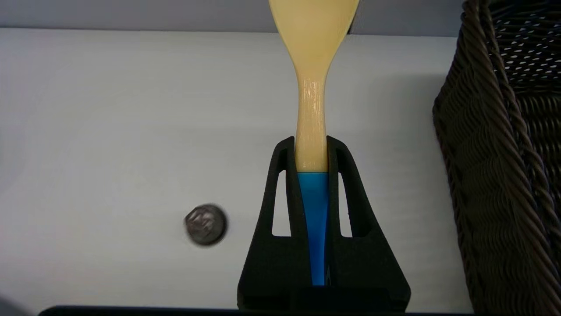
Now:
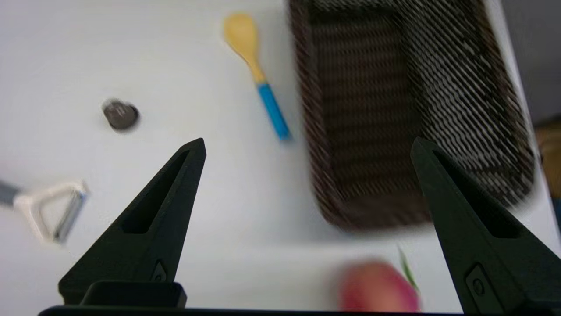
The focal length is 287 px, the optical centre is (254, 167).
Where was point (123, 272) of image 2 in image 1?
on the gripper
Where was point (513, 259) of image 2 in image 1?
on the gripper
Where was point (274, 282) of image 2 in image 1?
out of view
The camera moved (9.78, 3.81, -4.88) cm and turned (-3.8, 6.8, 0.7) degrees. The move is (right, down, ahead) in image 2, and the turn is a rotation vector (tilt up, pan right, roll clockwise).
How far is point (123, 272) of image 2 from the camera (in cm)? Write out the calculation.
In image 1: it moves with the camera, so can't triangulate
Estimated depth ≈ 6.9 cm
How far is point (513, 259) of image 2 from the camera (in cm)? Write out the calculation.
In image 1: it moves with the camera, so can't triangulate
Estimated depth ≈ 7.2 cm
